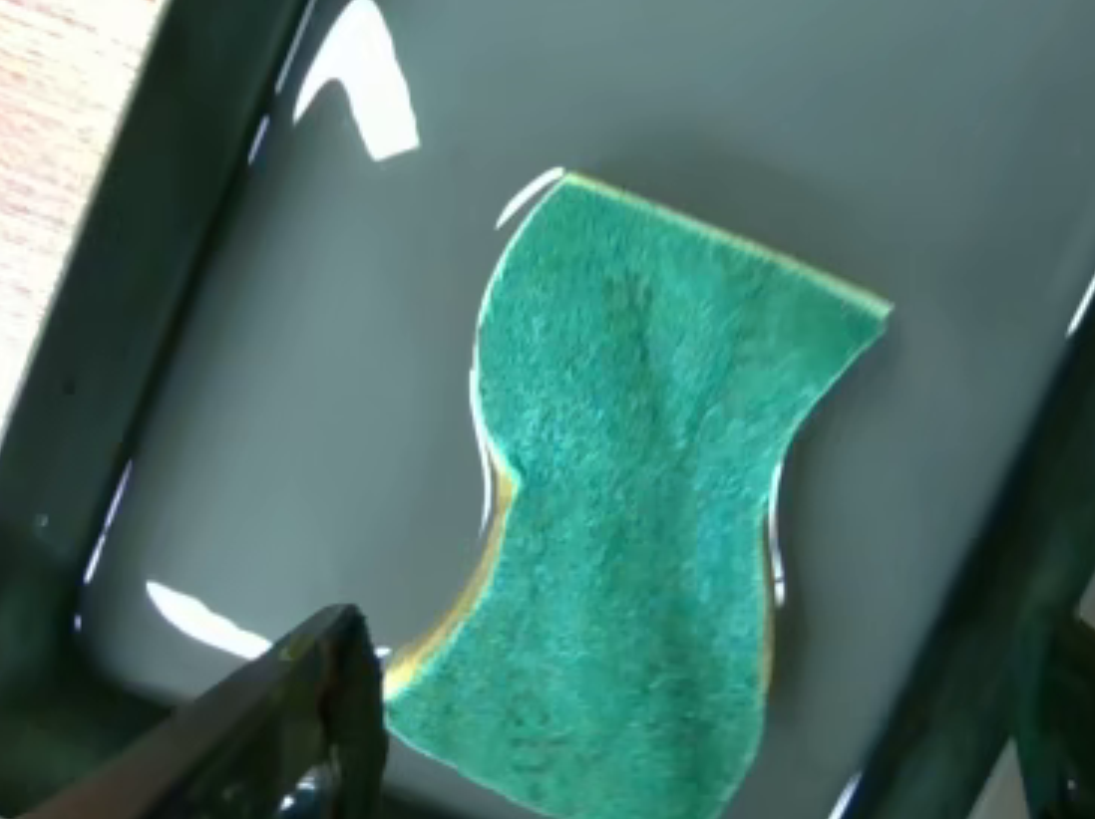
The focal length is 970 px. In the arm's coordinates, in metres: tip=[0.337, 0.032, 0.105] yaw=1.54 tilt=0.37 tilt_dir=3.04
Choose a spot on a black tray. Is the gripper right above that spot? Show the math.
Black tray: pixel (1045, 697)
Spot straight below the gripper: (680, 458)
Gap right in the image ~ 0.032 m
Gap up in the image ~ 0.001 m
Image right, in the arm's axes = (cos(yaw), sin(yaw)) = (cos(1.54), sin(1.54)) = (0.031, 1.000)
Image up, in the arm's axes = (-sin(yaw), cos(yaw)) = (-1.000, 0.031)
Move = gap right * image right + gap up * image up = 0.032 * (0.031, 1.000) + 0.001 * (-1.000, 0.031) = (0.000, 0.032) m
Goal = tip + move = (0.337, 0.032) + (0.000, 0.032) = (0.337, 0.064) m
Distance to move = sqrt(0.000**2 + 0.032**2) = 0.032 m
Lined up (within 0.02 m)? 0.032 >= 0.02, so no
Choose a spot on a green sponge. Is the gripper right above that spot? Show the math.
Green sponge: pixel (668, 339)
Spot straight below the gripper: (680, 458)
Gap right in the image ~ -0.003 m
Gap up in the image ~ 0.023 m
Image right, in the arm's axes = (cos(yaw), sin(yaw)) = (cos(1.54), sin(1.54)) = (0.031, 1.000)
Image up, in the arm's axes = (-sin(yaw), cos(yaw)) = (-1.000, 0.031)
Move = gap right * image right + gap up * image up = -0.003 * (0.031, 1.000) + 0.023 * (-1.000, 0.031) = (-0.023, -0.002) m
Goal = tip + move = (0.337, 0.032) + (-0.023, -0.002) = (0.314, 0.030) m
Distance to move = sqrt((-0.023)**2 + (-0.002)**2) = 0.023 m
Lined up (within 0.02 m)? 0.023 >= 0.02, so no
